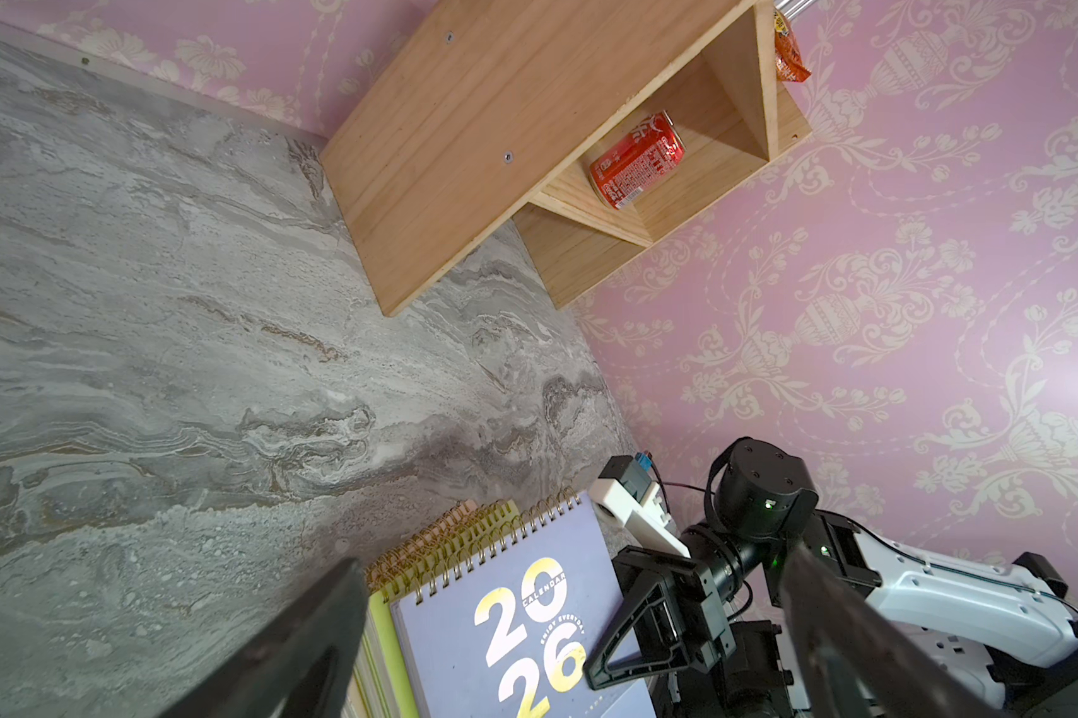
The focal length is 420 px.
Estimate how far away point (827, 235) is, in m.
0.728
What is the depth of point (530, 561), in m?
0.297
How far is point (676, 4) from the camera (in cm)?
30.4
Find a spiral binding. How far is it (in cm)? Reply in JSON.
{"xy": [554, 506], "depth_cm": 32.6}
